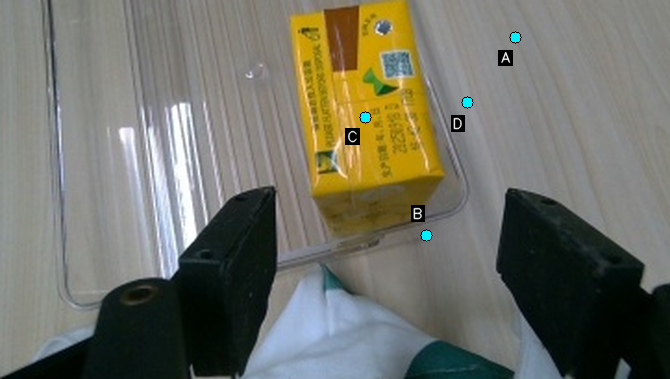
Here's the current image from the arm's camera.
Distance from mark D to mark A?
roughly 59 millimetres
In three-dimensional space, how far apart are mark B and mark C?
roughly 124 millimetres
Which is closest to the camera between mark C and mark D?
mark C
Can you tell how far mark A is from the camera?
roughly 257 millimetres
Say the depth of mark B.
roughly 227 millimetres
